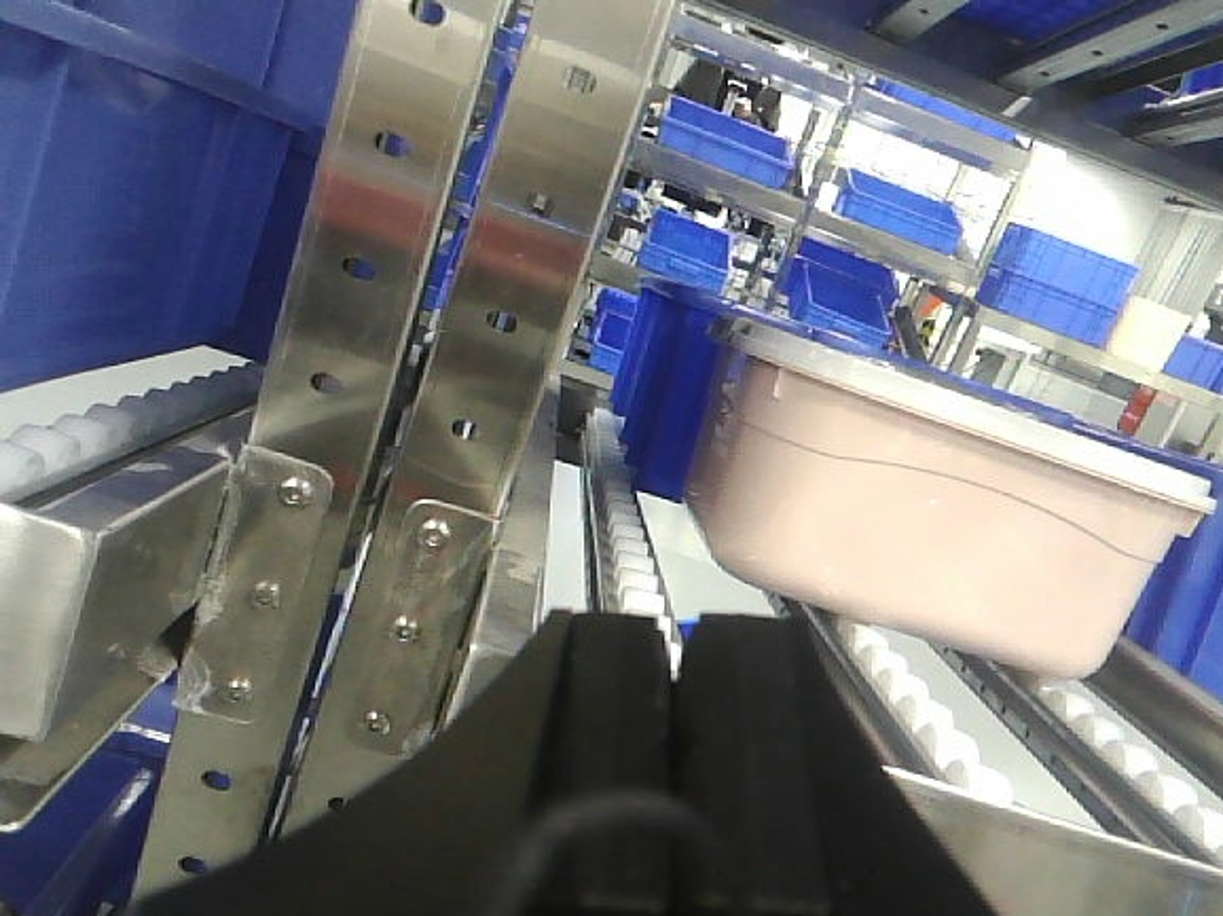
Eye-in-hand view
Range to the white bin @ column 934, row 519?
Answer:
61.3cm
